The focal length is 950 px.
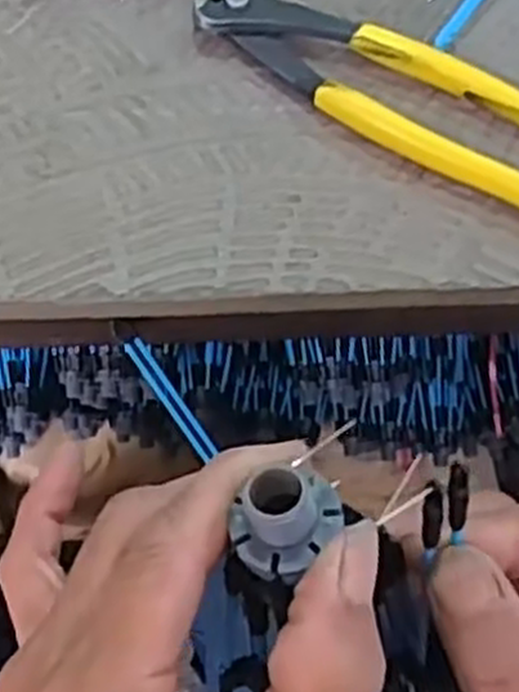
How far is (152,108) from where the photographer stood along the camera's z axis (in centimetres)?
36.2

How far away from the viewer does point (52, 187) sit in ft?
1.132

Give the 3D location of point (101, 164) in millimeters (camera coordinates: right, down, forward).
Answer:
(-59, -68, 351)

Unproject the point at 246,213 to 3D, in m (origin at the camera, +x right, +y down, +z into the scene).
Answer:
(-0.005, -0.049, 0.346)

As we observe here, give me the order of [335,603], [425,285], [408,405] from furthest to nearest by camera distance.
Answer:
[408,405] > [425,285] > [335,603]

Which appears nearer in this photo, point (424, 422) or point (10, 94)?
point (10, 94)

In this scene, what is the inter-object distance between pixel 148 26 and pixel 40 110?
59 mm

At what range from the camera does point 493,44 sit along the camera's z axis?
384 mm

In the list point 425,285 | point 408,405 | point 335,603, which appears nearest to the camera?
point 335,603

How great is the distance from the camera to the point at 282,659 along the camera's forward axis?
19.3 cm

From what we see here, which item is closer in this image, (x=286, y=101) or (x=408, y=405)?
(x=286, y=101)

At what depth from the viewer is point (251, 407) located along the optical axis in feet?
2.732

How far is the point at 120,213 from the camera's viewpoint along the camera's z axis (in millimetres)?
343

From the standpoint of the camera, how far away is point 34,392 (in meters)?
0.728

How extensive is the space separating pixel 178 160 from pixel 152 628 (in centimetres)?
20.6

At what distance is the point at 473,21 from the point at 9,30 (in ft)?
0.617

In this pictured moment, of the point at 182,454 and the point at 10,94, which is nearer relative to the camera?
the point at 10,94

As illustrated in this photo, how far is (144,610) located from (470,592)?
0.078 meters

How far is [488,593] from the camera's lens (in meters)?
0.224

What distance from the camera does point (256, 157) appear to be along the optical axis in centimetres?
35.6

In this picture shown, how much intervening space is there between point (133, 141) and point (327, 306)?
0.319 feet

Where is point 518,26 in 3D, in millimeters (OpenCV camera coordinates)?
(105, -130, 389)

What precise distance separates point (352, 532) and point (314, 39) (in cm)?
23.4
